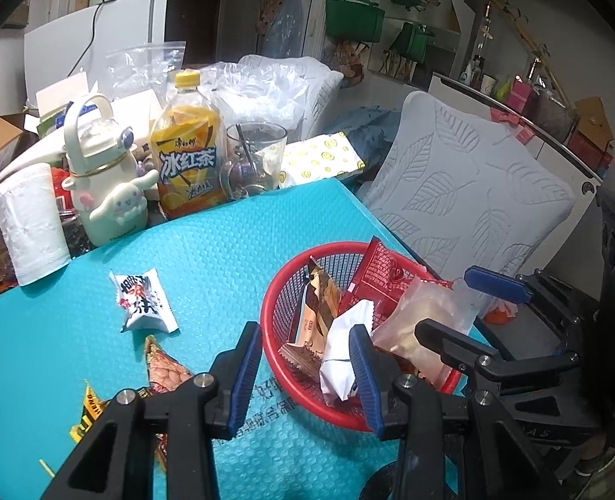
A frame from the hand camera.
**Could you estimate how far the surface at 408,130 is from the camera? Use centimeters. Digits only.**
54.7

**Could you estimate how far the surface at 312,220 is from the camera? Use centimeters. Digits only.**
34.9

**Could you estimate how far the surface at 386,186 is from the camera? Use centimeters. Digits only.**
60.5

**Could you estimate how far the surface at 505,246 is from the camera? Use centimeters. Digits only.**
43.8

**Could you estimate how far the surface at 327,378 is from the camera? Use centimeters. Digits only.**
16.6

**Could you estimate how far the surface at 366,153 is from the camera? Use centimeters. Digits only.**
147.3

